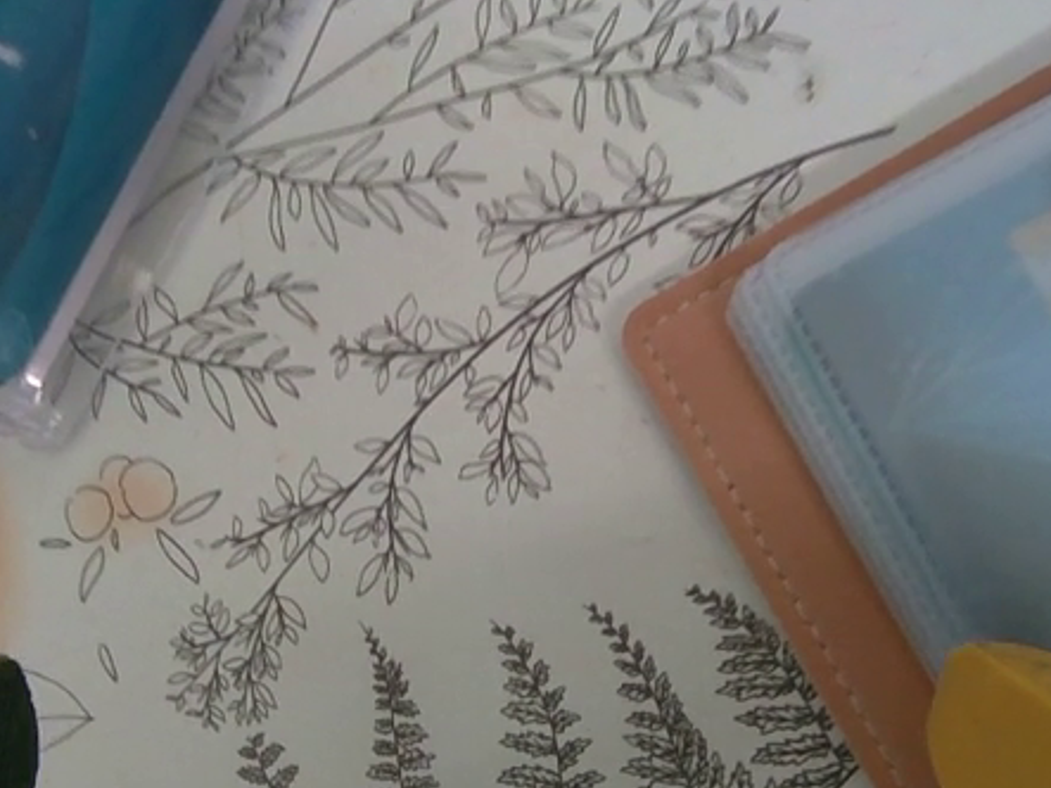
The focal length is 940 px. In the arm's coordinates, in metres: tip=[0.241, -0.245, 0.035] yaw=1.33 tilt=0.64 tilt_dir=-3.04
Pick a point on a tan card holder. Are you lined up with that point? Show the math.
Tan card holder: pixel (852, 646)
Spot straight below the gripper: (533, 650)
Offset right in the image ≈ 0.039 m
Offset up in the image ≈ 0.001 m
Image right, in the arm's axes = (cos(yaw), sin(yaw)) = (cos(1.33), sin(1.33)) = (0.238, 0.971)
Image up, in the arm's axes = (-sin(yaw), cos(yaw)) = (-0.971, 0.238)
Move = offset right × image right + offset up × image up = 0.039 × (0.238, 0.971) + 0.001 × (-0.971, 0.238) = (0.008, 0.038) m
Goal = tip + move = (0.241, -0.245) + (0.008, 0.038) = (0.249, -0.207) m
Length of the move = √(0.008² + 0.038²) = 0.039 m
Lined up (within 0.02 m)? 0.039 ≥ 0.02, so no
